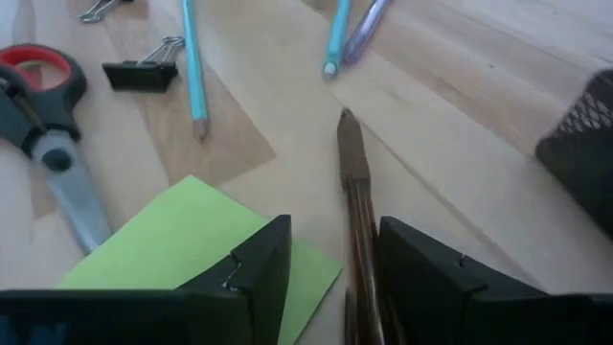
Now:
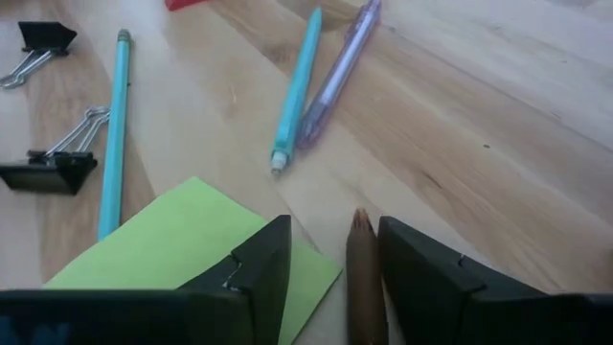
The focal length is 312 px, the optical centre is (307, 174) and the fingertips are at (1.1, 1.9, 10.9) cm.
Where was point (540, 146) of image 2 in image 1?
[534, 67]
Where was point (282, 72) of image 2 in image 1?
[321, 15]
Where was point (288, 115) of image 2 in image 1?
[337, 34]
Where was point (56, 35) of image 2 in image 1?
out of view
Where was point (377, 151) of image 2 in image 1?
[406, 69]
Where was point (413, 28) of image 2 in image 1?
out of view
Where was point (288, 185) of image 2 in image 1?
[337, 89]
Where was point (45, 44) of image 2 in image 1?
out of view
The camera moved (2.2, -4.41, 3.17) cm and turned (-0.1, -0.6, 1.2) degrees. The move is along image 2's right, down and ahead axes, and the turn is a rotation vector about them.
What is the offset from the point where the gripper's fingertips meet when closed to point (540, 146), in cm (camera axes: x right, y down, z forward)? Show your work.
Same point in image 1: (534, 67)
Lens distortion: small
Corrected for the turn = (534, 67) rotated by (0.1, 0.6, -1.2) degrees = (537, 61)
Shift in y = 61 − 146 = -85 px
Pixels from centre = 61 − 174 = -113 px
Depth = (focal length × move down − pixels from centre × move ahead) / shift = (312 × (-4.41) − (-113) × 3.17) / (-85) = (-1375.92 − (-358.21)) / (-85) = -1017.71 / (-85) = 12.0 cm
Right of the camera = (x − centre x) × depth / focal length = (540 − 307) × 12.0 / 312 = 9.0 cm
Down from the camera = (y − centre y) × depth / focal length = (146 − 174) × 12.0 / 312 = -1.1 cm
Offset = (right, down, depth) − fingertips = (9.0, -1.1, 12.0) − (1.1, 1.9, 10.9) = (7.9, -3.0, 1.1) cm
Between the fingers? no
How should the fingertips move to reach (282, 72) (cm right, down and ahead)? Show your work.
Same point in image 1: (321, 15)
Lens distortion: small
Corrected for the turn = (321, 15) rotated by (0.1, 0.6, -1.2) degrees = (321, 14)
Shift in y = 14 − 72 = -58 px
Pixels from centre = 14 − 174 = -160 px
Depth = (focal length × move down − pixels from centre × move ahead) / shift = (312 × (-4.41) − (-160) × 3.17) / (-58) = (-1375.92 − (-507.2)) / (-58) = -868.72 / (-58) = 15.0 cm
Right of the camera = (x − centre x) × depth / focal length = (282 − 307) × 15.0 / 312 = -1.2 cm
Down from the camera = (y − centre y) × depth / focal length = (72 − 174) × 15.0 / 312 = -4.9 cm
Offset = (right, down, depth) − fingertips = (-1.2, -4.9, 15.0) − (1.1, 1.9, 10.9) = (-2.3, -6.8, 4.1) cm
Between the fingers? no
